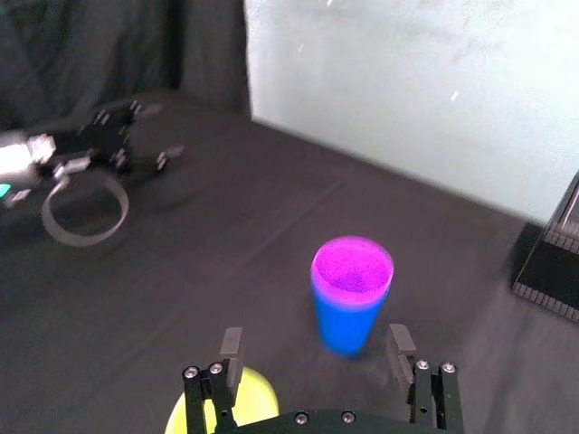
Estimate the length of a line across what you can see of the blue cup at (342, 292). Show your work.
Actual span ≈ 5.9 cm
Opposite edges: (311, 282), (382, 306)
Span in the image = √((382 − 311)² + (306 − 282)²) = 75 px
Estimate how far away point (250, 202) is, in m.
0.515
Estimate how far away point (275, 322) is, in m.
0.359
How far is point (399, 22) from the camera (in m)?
0.711
